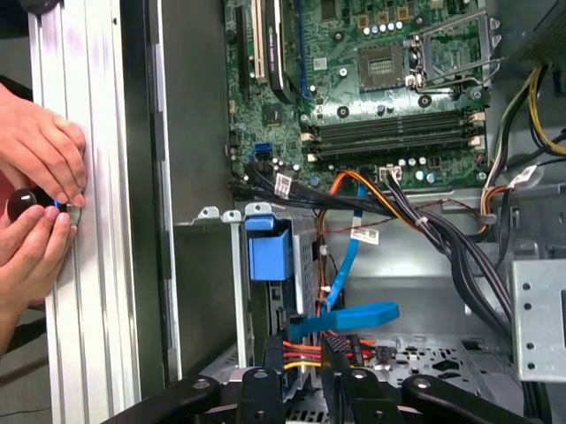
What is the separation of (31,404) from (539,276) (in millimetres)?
1682

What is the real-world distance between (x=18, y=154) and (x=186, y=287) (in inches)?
11.98

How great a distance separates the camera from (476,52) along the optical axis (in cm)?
31.0

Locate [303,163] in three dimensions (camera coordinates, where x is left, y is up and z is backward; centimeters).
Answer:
(-2.3, 5.4, -35.5)

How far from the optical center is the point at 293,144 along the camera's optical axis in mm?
355

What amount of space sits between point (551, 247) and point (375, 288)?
0.172 meters

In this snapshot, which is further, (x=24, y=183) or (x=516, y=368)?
(x=24, y=183)

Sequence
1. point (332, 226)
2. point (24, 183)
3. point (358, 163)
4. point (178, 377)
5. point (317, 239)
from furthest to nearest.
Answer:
point (24, 183)
point (358, 163)
point (332, 226)
point (317, 239)
point (178, 377)

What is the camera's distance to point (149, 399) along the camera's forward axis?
0.099 m

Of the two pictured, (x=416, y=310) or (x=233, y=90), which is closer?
(x=416, y=310)

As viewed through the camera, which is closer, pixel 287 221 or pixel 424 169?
pixel 287 221

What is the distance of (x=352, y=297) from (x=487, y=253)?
13.8 cm

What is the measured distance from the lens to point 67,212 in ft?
1.428

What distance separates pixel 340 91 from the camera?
1.131 ft

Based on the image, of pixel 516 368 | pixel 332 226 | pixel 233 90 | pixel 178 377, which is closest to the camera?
pixel 516 368

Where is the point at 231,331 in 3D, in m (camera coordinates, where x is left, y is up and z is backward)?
(0.050, -0.115, -0.351)

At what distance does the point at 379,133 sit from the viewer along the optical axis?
32.7 centimetres

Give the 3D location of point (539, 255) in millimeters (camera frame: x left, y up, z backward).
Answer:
(-166, -25, -223)

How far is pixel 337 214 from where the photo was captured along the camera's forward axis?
321 millimetres

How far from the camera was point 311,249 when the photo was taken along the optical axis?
0.272m

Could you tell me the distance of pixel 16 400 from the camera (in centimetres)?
130.8

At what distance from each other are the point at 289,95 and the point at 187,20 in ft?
0.336

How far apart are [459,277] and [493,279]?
23mm
